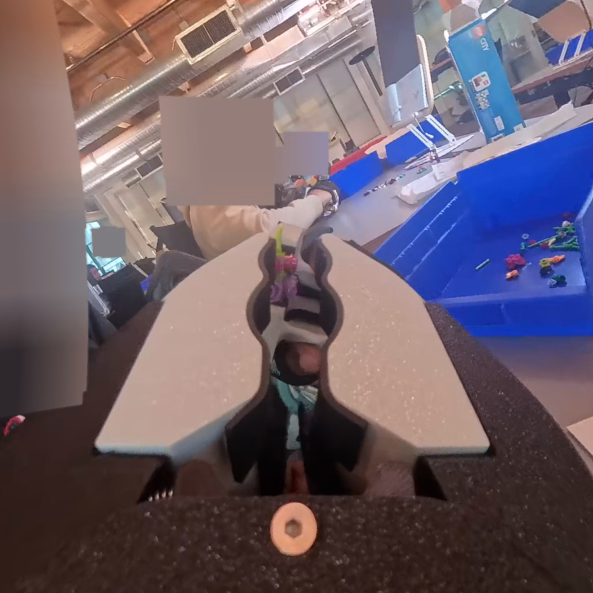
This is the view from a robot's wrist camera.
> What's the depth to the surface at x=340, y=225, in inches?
Roughly 42.4 in.
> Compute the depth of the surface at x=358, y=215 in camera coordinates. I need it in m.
Maybe 1.066 m.
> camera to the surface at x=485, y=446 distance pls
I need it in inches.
2.6 in from the camera.
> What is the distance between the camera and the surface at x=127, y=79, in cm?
It's about 429.8 cm away.
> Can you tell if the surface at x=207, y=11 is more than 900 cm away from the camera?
Nope
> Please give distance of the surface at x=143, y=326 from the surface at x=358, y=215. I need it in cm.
It comes to 102.9 cm.
